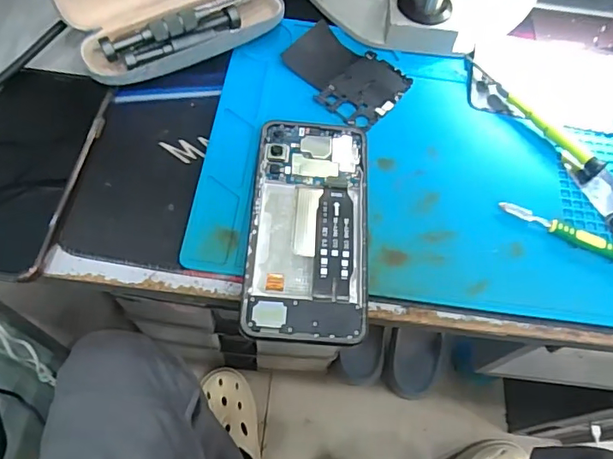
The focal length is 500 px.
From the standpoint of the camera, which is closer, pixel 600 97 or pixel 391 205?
pixel 391 205

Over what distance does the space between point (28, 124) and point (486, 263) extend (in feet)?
1.269

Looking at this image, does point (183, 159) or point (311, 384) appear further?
point (311, 384)

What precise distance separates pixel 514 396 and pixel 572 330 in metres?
0.723

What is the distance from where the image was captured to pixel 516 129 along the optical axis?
0.384m

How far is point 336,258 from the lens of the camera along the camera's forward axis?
1.042 feet

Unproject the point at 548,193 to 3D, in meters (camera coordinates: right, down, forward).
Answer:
(0.174, -0.026, 0.362)

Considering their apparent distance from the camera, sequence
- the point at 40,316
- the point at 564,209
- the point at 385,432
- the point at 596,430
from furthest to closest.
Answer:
the point at 385,432 > the point at 596,430 > the point at 40,316 > the point at 564,209

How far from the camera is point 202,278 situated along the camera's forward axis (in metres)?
0.322

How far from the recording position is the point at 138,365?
0.507 meters

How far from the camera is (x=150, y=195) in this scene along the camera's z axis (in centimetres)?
34.3

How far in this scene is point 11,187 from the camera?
16.86 inches

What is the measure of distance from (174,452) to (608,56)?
1.682ft

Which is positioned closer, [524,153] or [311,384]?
[524,153]

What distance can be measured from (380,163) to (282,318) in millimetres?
134

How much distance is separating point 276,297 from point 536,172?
214mm

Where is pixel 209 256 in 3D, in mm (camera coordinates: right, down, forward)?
(-62, 17, 323)

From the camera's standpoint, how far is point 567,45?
1.405 feet

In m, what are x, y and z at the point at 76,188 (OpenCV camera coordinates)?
(-0.152, -0.027, 0.334)

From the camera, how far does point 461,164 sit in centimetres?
36.8

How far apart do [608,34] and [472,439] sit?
0.784m

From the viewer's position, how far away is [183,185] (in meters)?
0.350

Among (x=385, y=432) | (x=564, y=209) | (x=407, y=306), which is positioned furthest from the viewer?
(x=385, y=432)
